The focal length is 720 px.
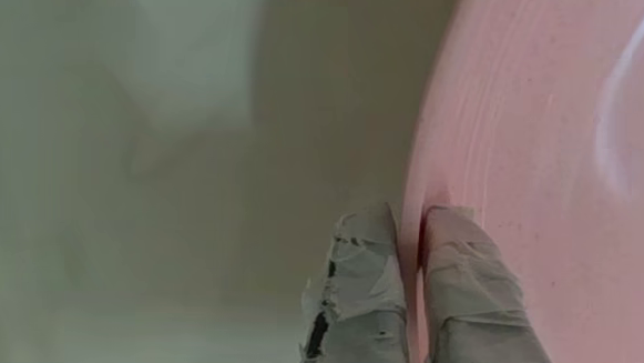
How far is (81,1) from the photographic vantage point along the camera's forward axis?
0.495 feet

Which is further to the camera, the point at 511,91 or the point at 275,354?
the point at 275,354

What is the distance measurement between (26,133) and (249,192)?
0.165 feet

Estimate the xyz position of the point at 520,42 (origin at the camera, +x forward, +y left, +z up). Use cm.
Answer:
(14.1, -3.8, 2.6)

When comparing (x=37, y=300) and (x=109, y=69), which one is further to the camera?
(x=37, y=300)

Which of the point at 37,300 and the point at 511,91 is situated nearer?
the point at 511,91

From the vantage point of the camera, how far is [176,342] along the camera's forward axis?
18.5cm

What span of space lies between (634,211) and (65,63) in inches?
5.12

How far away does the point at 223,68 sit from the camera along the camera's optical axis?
0.155m

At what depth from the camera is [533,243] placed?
161 mm

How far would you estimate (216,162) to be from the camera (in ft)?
0.539

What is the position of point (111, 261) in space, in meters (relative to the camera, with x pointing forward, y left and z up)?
(0.176, 0.051, -0.020)

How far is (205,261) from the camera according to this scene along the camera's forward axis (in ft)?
0.573

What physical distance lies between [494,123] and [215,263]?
0.074m

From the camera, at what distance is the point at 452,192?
14.6 centimetres

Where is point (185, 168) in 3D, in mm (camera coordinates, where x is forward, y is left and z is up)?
(165, 30, 3)

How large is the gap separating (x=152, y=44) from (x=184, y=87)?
10 mm

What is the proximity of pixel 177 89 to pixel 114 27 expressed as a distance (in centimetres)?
1.7

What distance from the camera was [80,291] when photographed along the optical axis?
180 millimetres

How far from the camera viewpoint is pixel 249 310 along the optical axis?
7.08 inches

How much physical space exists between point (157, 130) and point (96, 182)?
0.020 meters
